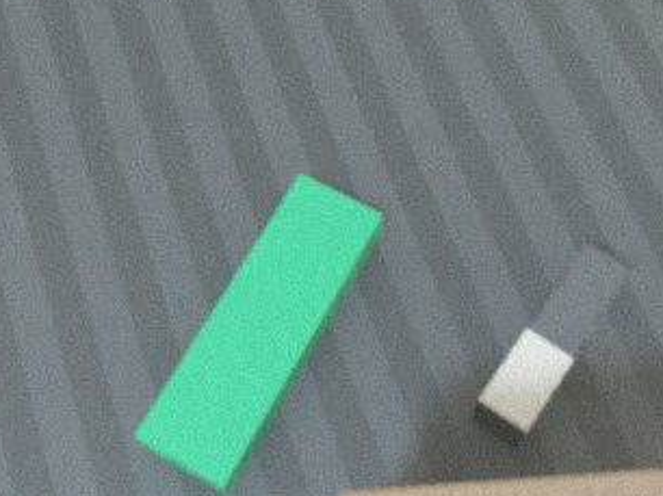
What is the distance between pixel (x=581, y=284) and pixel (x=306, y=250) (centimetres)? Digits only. 7.7
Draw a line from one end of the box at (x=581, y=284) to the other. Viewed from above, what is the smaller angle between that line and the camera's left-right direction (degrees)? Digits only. 54
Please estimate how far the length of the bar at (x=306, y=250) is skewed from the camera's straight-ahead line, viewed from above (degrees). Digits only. 33
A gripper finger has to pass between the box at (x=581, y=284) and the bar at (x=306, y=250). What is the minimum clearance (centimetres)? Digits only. 4.8
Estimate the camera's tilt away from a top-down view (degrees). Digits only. 22
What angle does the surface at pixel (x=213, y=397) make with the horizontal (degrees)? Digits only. 0
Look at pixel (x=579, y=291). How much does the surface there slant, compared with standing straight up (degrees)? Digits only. 90
